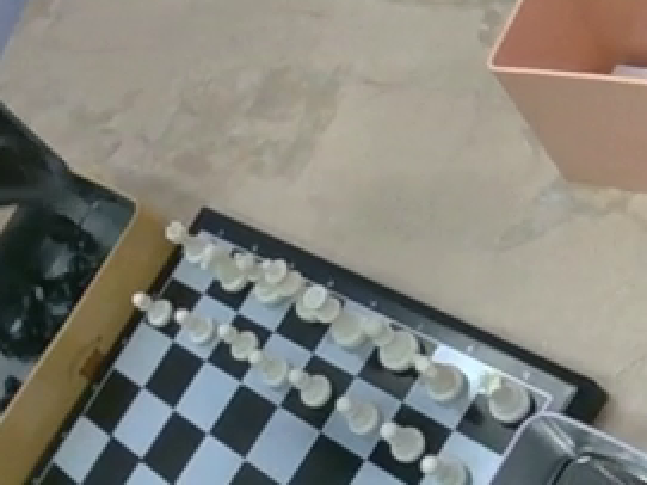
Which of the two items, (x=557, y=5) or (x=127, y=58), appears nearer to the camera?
(x=557, y=5)

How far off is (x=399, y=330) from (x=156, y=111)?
12.23 inches

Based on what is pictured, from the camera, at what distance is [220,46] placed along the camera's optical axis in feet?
2.372

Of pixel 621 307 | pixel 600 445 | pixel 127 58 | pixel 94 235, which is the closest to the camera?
pixel 600 445

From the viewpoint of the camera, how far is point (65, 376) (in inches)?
23.31

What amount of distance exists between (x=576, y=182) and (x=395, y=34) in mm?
175

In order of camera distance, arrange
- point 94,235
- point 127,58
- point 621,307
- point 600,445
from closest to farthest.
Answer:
point 600,445 → point 621,307 → point 94,235 → point 127,58

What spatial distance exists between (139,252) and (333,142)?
129 millimetres

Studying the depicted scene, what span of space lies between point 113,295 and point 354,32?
0.712 feet

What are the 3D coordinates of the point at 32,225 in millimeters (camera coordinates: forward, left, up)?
(684, 193, 10)

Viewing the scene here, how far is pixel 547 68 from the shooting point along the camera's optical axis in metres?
0.481

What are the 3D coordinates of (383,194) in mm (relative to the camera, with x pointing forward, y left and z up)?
(574, -31, 24)

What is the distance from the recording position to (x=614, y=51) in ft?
1.667

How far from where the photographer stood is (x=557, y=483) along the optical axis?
0.426 m

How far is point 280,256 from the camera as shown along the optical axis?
56.8 centimetres

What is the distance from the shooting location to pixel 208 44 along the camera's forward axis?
735mm

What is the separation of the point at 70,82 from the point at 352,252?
1.152 feet

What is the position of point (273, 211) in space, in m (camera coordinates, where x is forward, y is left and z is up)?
(0.613, 0.030, 0.017)

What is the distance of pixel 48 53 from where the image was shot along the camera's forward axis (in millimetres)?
855

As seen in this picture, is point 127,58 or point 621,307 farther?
point 127,58

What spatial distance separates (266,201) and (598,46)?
0.211 metres

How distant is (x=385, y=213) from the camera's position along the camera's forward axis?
56.4cm

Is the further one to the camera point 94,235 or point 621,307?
point 94,235
